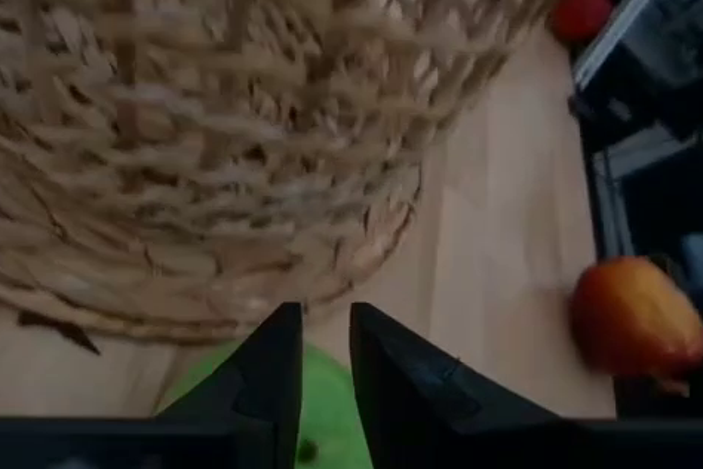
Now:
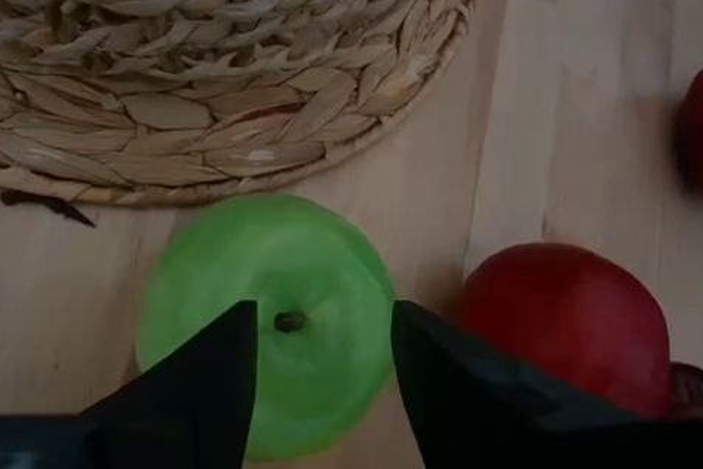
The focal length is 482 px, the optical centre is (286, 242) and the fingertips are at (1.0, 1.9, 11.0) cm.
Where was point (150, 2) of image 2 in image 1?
[212, 175]
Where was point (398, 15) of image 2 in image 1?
[369, 204]
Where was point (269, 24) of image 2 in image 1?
[291, 202]
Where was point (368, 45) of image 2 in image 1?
[344, 223]
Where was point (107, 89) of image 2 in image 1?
[134, 233]
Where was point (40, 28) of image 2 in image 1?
[114, 181]
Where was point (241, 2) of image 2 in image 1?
[279, 185]
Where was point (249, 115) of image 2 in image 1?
[249, 268]
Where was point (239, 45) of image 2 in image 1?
[266, 214]
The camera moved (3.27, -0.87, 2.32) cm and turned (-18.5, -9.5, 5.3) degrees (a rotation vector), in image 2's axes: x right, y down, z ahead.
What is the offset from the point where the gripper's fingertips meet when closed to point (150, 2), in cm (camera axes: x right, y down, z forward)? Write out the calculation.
In image 1: (212, 175)
Lens distortion: small
Without the rotation = (212, 175) rotated by (18.5, 9.5, -5.3) degrees = (276, 9)
Shift in x = 276 - 150 = 126 px
Pixels from centre = 276 - 286 = -10 px
Depth = (focal length × move right - pixels from centre × move ahead) / shift = (482 × 3.27 - (-10) × 2.32) / 126 = (1576.14 - (-23.2)) / 126 = 1599.34 / 126 = 12.7 cm
Right of the camera = (x - centre x) × depth / focal length = (150 - 286) × 12.7 / 482 = -3.6 cm
Down from the camera = (y - centre y) × depth / focal length = (2 - 242) × 12.7 / 482 = -6.3 cm
From the fingertips = (right, down, depth) - fingertips = (-3.6, -6.3, 12.7) - (1.0, 1.9, 11.0) = (-4.6, -8.2, 1.7) cm
Between the fingers? no
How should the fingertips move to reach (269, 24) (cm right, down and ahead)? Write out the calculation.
In image 1: (291, 202)
Lens distortion: small
Without the rotation = (291, 202) rotated by (18.5, 9.5, -5.3) degrees = (364, 28)
Shift in x = 364 - 269 = 95 px
Pixels from centre = 364 - 286 = 78 px
Depth = (focal length × move right - pixels from centre × move ahead) / shift = (482 × 3.27 - 78 × 2.32) / 95 = (1576.14 - 180.96) / 95 = 1395.18 / 95 = 14.7 cm
Right of the camera = (x - centre x) × depth / focal length = (269 - 286) × 14.7 / 482 = -0.5 cm
Down from the camera = (y - centre y) × depth / focal length = (24 - 242) × 14.7 / 482 = -6.6 cm
From the fingertips = (right, down, depth) - fingertips = (-0.5, -6.6, 14.7) - (1.0, 1.9, 11.0) = (-1.5, -8.5, 3.7) cm
Between the fingers? no
